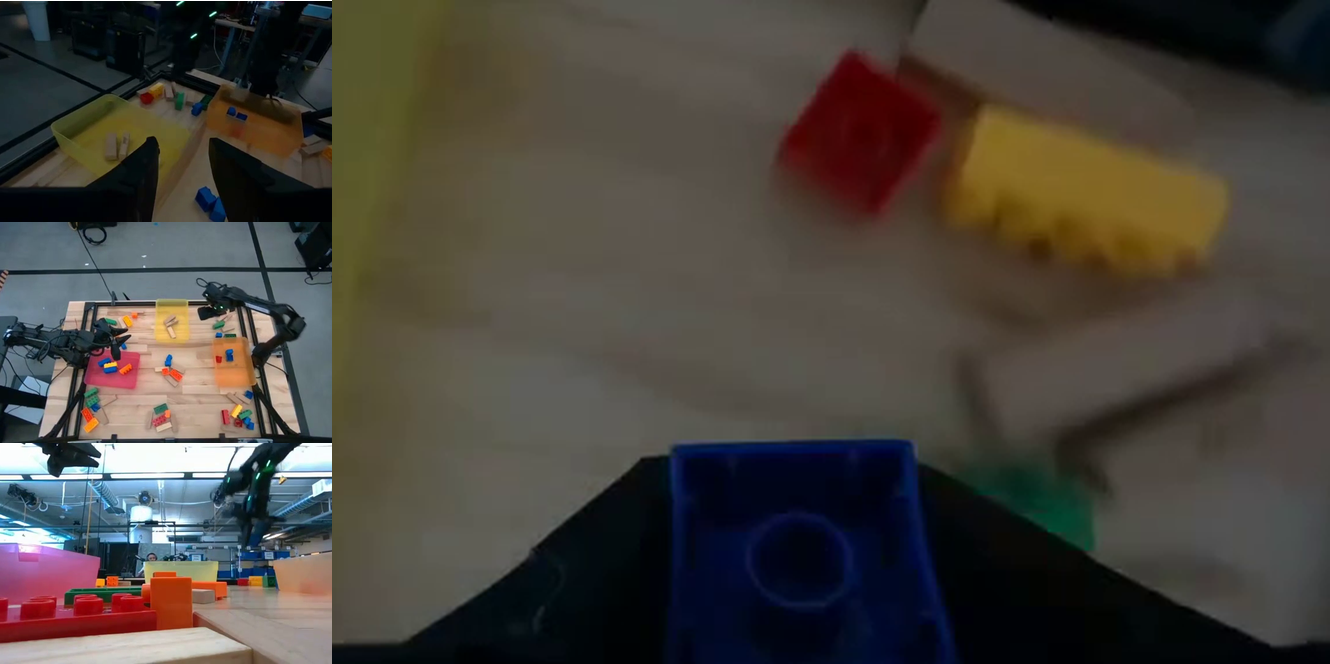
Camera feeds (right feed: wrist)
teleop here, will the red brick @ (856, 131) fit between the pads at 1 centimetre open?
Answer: nope
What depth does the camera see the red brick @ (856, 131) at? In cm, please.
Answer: 19.6 centimetres
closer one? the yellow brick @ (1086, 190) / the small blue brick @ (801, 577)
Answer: the small blue brick
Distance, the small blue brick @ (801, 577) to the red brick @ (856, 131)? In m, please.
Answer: 0.138 metres
